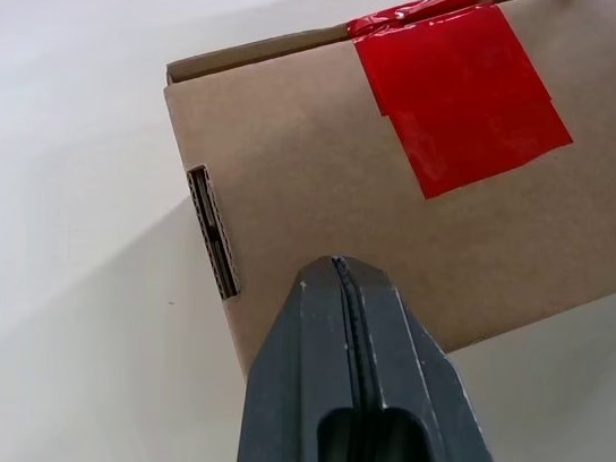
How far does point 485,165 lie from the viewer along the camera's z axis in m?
0.111

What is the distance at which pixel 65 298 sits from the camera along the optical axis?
0.153 meters

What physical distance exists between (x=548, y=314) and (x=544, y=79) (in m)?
0.064

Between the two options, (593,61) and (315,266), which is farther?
(593,61)

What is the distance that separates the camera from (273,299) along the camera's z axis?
99 mm

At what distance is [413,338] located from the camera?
0.216ft

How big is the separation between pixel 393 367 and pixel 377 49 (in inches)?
3.54

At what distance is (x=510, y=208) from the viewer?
107mm

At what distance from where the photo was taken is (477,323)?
0.323 ft

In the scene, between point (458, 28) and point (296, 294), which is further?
point (458, 28)

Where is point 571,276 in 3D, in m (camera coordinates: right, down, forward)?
(0.060, 0.011, 0.102)

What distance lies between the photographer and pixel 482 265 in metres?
0.102

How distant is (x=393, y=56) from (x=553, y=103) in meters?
0.044

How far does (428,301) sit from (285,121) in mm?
55

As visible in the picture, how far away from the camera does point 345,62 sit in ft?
0.385

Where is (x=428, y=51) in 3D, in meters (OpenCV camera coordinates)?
(0.032, -0.048, 0.120)

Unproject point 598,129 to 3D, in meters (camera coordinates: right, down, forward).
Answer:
(0.075, -0.026, 0.115)

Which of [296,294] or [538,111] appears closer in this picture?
[296,294]

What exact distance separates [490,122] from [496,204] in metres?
0.023

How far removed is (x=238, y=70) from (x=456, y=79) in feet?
0.187

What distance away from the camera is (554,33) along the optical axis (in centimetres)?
12.4
